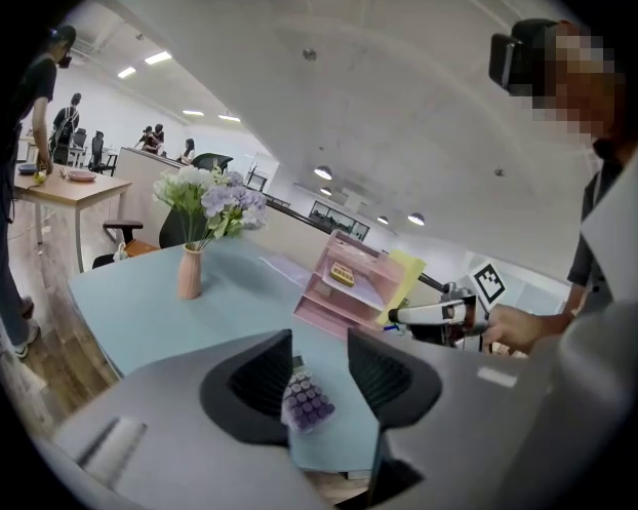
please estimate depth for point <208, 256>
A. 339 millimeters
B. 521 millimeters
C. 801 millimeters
B
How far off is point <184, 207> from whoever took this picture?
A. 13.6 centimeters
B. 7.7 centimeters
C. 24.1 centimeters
C
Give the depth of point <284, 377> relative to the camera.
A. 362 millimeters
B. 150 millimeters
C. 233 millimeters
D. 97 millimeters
D
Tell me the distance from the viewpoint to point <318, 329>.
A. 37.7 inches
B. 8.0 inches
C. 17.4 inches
C
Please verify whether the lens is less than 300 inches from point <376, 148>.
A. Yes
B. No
A
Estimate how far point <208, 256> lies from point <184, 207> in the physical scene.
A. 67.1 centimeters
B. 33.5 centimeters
B
